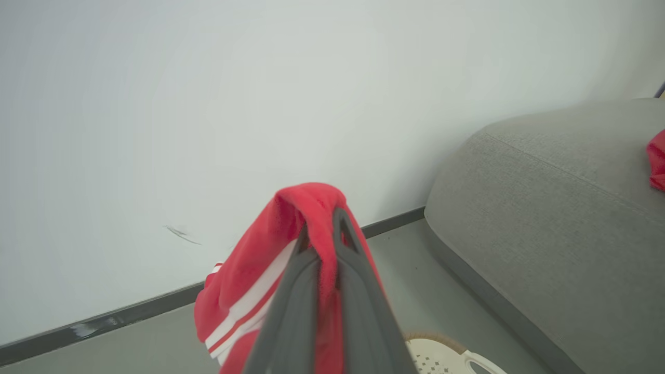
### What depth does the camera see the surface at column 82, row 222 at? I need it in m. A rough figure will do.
0.32 m

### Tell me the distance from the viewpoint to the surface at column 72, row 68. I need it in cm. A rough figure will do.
24 cm

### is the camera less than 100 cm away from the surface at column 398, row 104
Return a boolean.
true

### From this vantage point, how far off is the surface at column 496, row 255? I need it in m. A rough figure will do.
0.41 m

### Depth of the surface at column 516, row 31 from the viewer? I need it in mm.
481 mm

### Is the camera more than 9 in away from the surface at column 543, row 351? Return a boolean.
true

